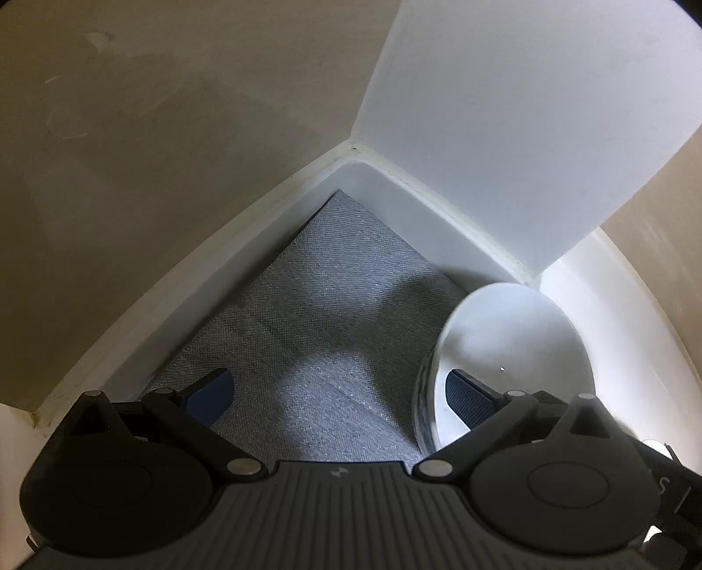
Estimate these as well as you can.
Is the surface at (270, 157) in excess of 0.2 m from the lens? No.
I'm trying to tell which is farther from the camera, the surface at (200, 356) or the surface at (278, 48). Tell me briefly. It's the surface at (200, 356).
Which is further off, the surface at (486, 397) or the surface at (567, 200)? Tell me briefly. That's the surface at (567, 200).
From this vantage point, how far off is the surface at (450, 465)? Tell me briefly. Around 0.060 m.
depth of the surface at (241, 366)
Tell me briefly. Estimated at 0.145 m.
